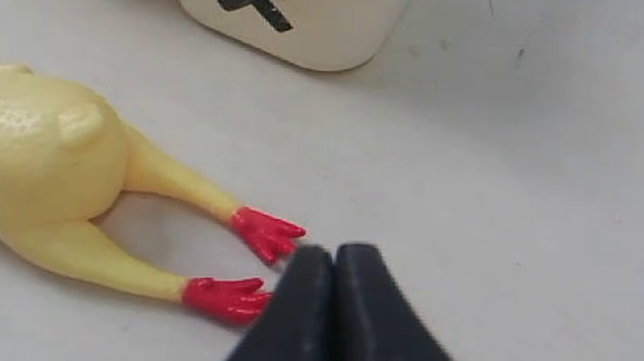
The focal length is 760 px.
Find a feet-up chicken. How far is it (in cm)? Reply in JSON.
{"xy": [30, 153], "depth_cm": 36.7}
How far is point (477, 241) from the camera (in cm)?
44.9
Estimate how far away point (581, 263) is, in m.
0.450
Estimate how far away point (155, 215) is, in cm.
42.8
